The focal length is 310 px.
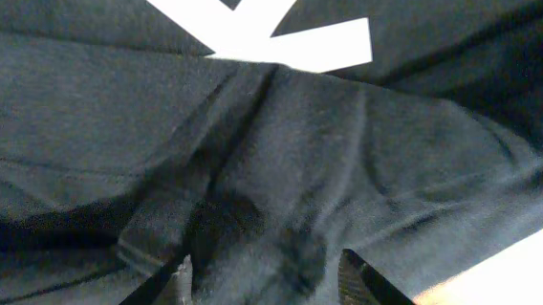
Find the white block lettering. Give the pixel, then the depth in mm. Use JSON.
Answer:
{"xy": [277, 41], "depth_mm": 110}

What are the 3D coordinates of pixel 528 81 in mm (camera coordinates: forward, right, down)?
(129, 106, -29)

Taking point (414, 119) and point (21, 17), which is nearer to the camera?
point (21, 17)

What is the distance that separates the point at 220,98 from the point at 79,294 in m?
0.09

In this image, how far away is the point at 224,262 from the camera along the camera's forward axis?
120mm

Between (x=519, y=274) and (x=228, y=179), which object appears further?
(x=519, y=274)

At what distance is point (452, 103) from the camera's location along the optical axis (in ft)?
0.41

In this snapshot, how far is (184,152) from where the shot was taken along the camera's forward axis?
0.373 ft

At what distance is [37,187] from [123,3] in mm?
71

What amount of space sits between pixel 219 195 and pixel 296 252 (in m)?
0.04

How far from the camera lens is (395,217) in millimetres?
132

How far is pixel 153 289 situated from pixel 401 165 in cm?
10.1

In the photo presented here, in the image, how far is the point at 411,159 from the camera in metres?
0.12

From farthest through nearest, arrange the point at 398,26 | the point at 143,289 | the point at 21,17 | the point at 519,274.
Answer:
1. the point at 519,274
2. the point at 398,26
3. the point at 21,17
4. the point at 143,289

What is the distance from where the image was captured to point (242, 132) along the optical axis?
4.53 inches

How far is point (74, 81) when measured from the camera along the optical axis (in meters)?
0.10

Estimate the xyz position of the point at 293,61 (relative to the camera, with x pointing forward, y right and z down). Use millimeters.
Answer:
(113, 8, -33)

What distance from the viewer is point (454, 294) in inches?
6.36
